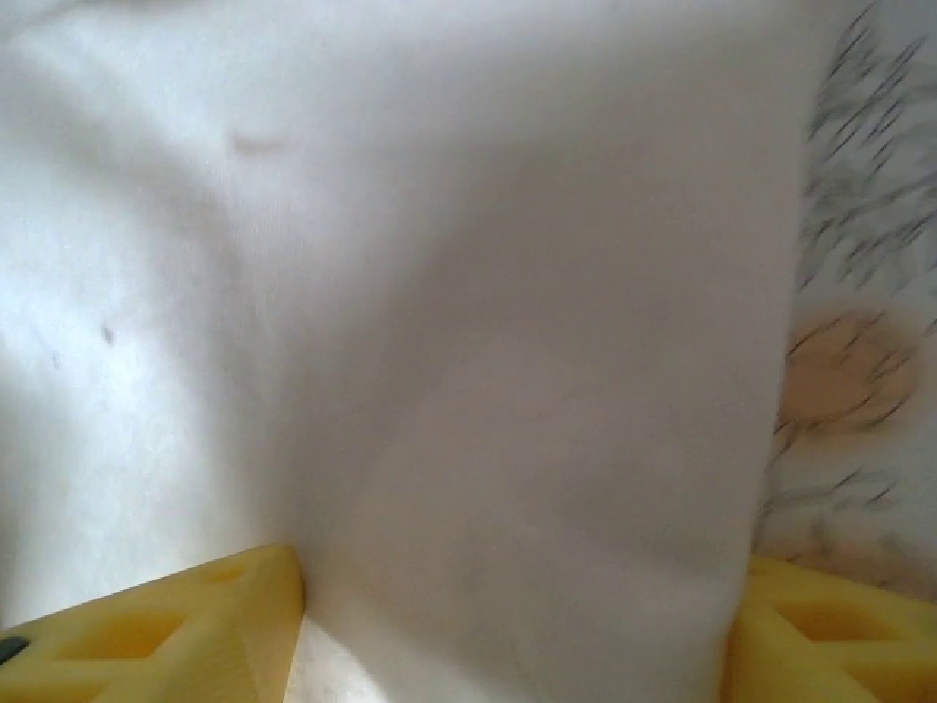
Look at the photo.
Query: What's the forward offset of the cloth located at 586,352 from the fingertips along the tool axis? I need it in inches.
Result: 0.7
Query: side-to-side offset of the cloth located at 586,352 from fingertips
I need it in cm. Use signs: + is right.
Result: 1.8
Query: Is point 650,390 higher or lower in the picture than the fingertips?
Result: higher
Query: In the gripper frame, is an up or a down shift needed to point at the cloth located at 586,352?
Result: up
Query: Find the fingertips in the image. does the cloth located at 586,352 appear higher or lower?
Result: higher
